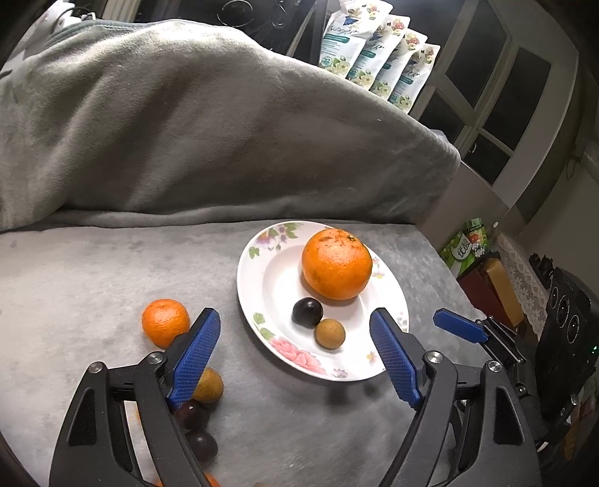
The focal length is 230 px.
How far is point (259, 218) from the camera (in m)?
0.29
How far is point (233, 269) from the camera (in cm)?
22.0
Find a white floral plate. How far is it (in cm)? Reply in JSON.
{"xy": [271, 283], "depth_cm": 21.6}
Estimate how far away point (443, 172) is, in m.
0.36
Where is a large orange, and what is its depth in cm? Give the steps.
Position in the image: (336, 261)
Edges: (310, 238), (361, 290)
Apparent size = √((361 - 310)² + (290 - 238)²) = 73 px
Actual size ≈ 7.0 cm
Depth = focal length × actual size / apparent size = 230 × 7.0 / 73 = 22.1 cm
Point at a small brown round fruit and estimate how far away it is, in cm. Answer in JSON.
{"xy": [329, 333], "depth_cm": 18.3}
